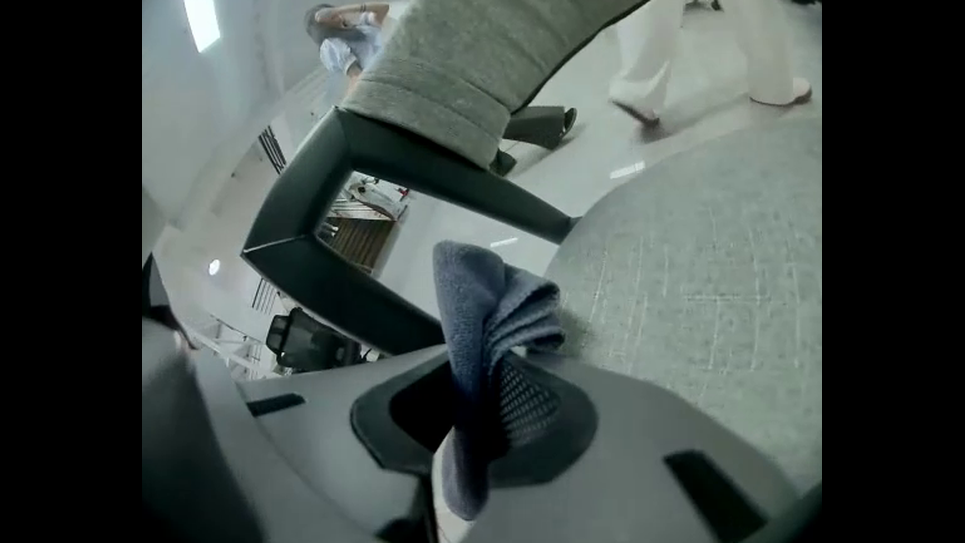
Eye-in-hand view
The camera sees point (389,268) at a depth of 6.8 ft.
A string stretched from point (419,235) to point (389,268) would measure 1.8 ft.
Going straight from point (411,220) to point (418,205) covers 0.8 ft.
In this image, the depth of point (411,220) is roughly 7.3 ft.
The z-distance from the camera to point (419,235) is 7.5 ft.
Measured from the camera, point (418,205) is 7.5 ft away.
